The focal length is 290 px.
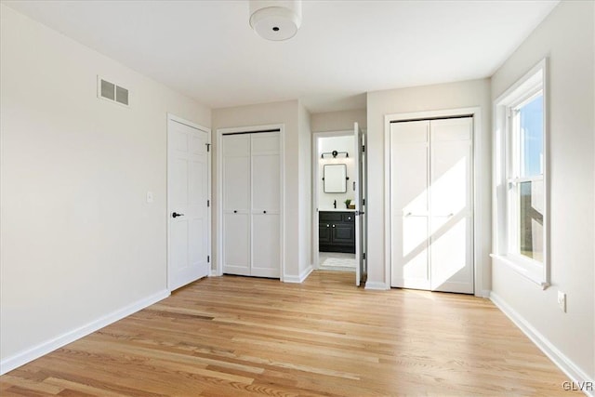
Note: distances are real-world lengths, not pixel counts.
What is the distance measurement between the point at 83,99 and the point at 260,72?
5.45ft

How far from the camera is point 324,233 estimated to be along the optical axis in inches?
240

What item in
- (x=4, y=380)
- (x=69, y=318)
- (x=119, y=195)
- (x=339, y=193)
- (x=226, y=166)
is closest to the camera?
(x=4, y=380)

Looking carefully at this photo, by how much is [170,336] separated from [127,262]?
0.99 metres

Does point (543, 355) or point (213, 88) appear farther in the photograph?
point (213, 88)

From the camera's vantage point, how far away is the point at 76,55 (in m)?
2.48

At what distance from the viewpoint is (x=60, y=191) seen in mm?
2340

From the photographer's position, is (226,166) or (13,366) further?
(226,166)

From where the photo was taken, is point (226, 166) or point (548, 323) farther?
point (226, 166)

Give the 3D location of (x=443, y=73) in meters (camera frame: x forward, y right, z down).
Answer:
(3.20, 1.61, -1.37)

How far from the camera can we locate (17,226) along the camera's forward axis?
205 centimetres

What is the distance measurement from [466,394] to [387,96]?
10.3ft

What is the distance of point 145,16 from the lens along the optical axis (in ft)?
7.07

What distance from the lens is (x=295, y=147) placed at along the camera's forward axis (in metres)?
4.05

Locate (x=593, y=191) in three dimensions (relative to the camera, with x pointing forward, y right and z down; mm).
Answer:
(1703, 1734, -38)

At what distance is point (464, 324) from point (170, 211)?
11.0ft

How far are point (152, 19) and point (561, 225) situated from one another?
3315 millimetres

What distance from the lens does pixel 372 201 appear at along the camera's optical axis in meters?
3.74

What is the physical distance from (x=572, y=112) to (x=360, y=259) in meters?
2.54

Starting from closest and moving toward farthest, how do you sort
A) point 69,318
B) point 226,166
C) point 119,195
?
point 69,318
point 119,195
point 226,166

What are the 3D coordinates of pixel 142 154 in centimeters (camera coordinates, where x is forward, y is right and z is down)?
(316, -168, -48)

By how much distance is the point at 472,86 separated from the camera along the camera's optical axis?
3377 millimetres

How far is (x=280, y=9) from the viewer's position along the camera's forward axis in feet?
6.08
